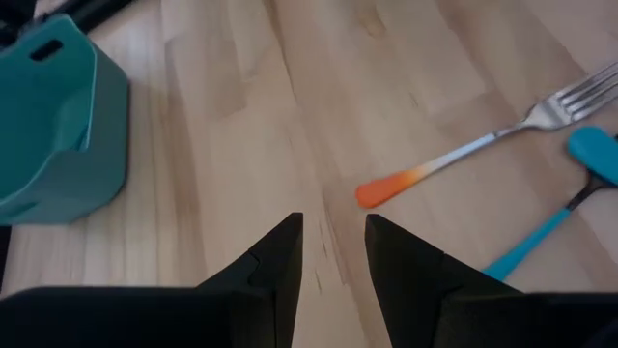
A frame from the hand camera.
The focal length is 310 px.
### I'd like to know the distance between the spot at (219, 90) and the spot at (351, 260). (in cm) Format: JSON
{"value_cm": 21.1}

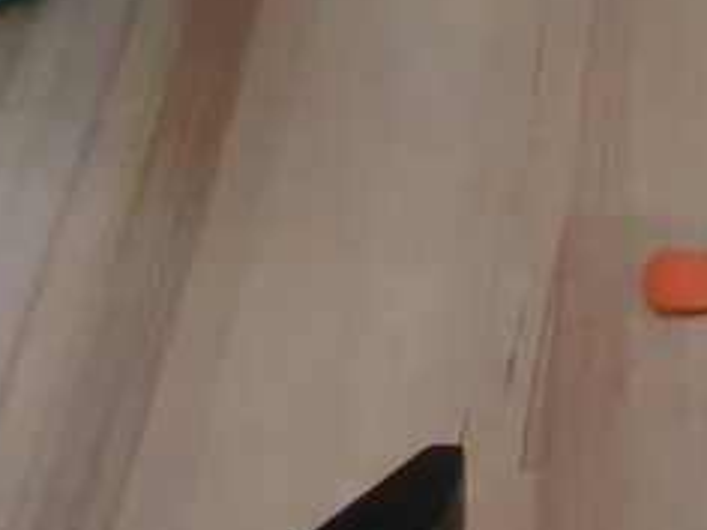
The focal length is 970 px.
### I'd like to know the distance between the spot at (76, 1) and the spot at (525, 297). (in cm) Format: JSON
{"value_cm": 20.5}

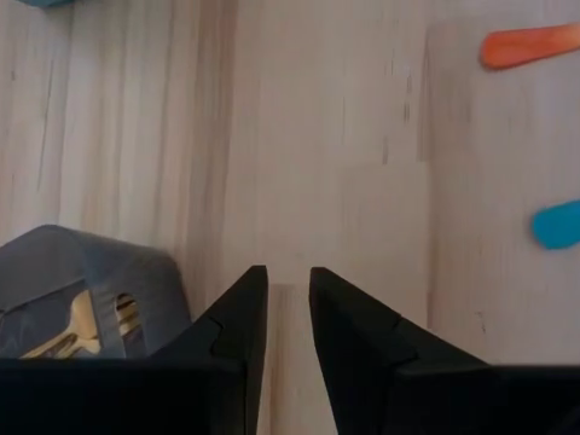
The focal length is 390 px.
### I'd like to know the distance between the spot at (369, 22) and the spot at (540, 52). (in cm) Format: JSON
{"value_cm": 8.3}

